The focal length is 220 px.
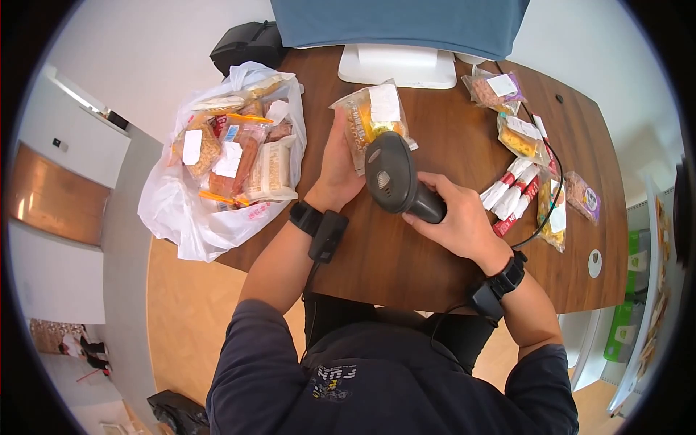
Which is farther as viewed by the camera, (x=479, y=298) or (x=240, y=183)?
(x=240, y=183)

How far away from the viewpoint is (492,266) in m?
0.242

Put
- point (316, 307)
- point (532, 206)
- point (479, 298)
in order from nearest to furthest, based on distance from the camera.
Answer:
point (479, 298)
point (532, 206)
point (316, 307)

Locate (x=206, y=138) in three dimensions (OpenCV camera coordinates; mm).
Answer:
(-235, -125, 294)

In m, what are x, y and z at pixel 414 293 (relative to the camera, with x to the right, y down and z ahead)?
(0.097, 0.119, 0.315)

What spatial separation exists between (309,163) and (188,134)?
227 mm

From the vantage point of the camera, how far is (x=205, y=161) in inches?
11.54

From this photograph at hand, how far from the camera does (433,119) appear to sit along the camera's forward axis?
36.9 cm

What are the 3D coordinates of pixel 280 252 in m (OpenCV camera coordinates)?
(-0.096, 0.052, 0.296)

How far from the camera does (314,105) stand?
42.1 cm

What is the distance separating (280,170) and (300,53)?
36.9 cm

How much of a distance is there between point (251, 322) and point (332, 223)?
0.172 m

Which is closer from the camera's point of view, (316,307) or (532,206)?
(532,206)

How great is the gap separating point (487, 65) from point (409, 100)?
0.256m

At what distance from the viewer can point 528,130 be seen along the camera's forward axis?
11.23 inches

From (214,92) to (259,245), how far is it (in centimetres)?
38.4

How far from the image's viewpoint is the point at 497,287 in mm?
237

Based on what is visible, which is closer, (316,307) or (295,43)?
(295,43)

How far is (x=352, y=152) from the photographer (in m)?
0.316

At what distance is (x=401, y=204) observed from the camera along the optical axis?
231 millimetres

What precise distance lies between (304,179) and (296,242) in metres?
0.132

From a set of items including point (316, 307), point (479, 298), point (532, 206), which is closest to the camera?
point (479, 298)

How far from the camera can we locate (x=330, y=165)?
0.952 feet
